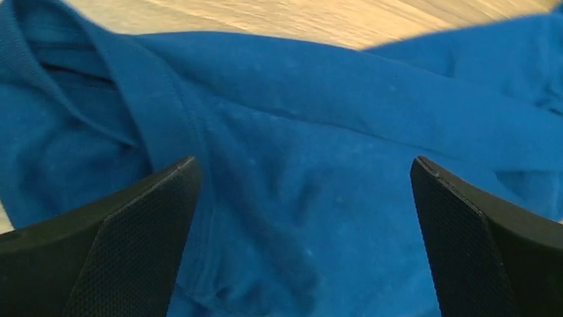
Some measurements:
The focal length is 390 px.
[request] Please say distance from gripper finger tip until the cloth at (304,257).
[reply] 7.0 centimetres
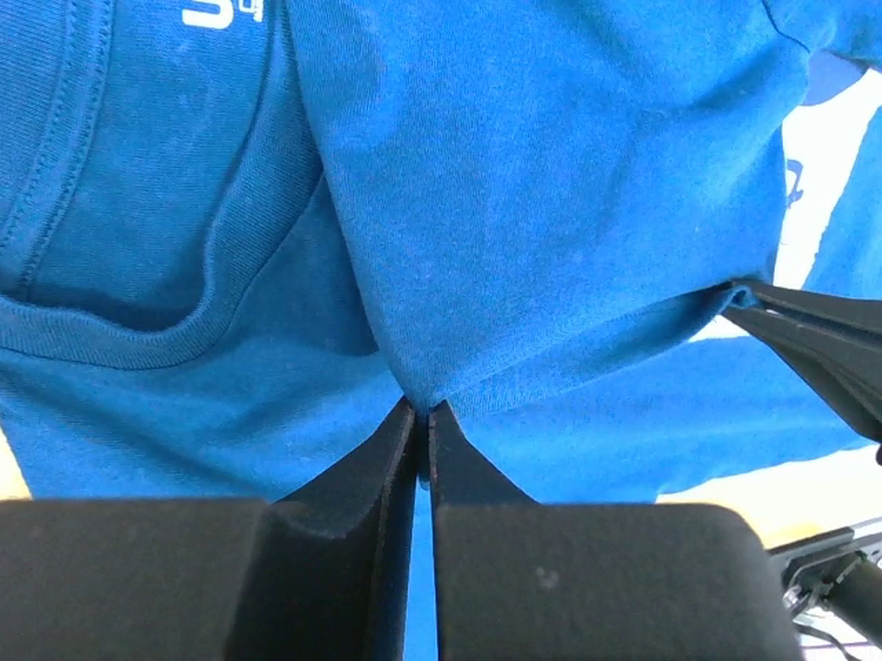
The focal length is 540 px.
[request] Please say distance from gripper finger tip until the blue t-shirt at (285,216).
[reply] 6.7 centimetres
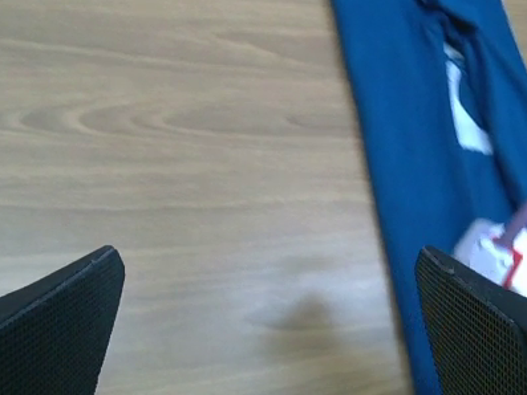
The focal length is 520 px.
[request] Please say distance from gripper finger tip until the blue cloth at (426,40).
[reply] 38.6 centimetres
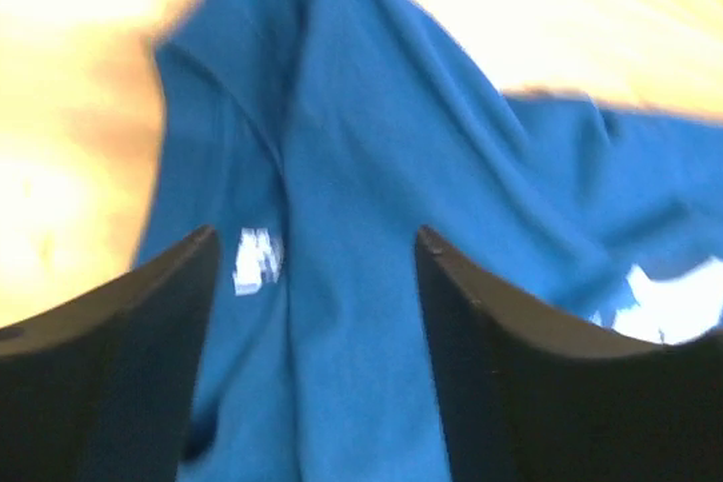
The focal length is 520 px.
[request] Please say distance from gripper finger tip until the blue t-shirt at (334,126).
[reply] 7.5 centimetres
